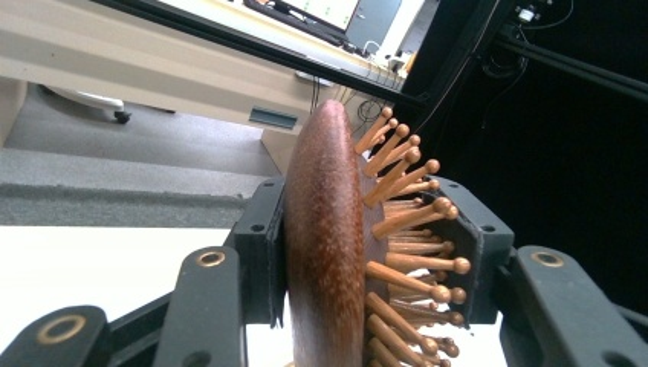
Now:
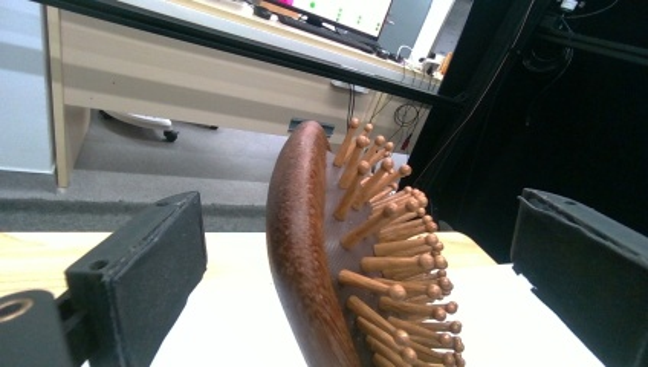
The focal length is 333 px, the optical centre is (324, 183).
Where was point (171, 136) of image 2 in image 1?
[123, 118]
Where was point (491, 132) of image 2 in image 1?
[449, 133]
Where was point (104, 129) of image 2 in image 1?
[44, 105]
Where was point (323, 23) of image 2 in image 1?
[290, 11]
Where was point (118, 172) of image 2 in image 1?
[58, 153]
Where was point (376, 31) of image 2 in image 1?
[344, 24]
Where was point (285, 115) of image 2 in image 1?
[246, 103]
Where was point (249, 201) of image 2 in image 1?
[206, 190]
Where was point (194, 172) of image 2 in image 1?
[147, 157]
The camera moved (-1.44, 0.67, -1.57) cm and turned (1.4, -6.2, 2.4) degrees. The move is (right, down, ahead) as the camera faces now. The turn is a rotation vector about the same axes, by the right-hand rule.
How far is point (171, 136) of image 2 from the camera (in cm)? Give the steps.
Same point in image 1: (123, 118)
Lens distortion: small
With the camera's turn undone = (123, 118) rotated by (-1.4, 6.2, -2.4) degrees = (168, 137)
Parallax in x = 168 − 171 = -3 px, too small to triangulate
Estimated depth ≈ 169.2 cm
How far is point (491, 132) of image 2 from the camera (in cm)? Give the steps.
Same point in image 1: (449, 133)
Lens distortion: small
With the camera's turn undone = (449, 133) rotated by (-1.4, 6.2, -2.4) degrees = (489, 133)
Parallax in x = 489 − 491 = -2 px, too small to triangulate
Estimated depth ≈ 130.6 cm
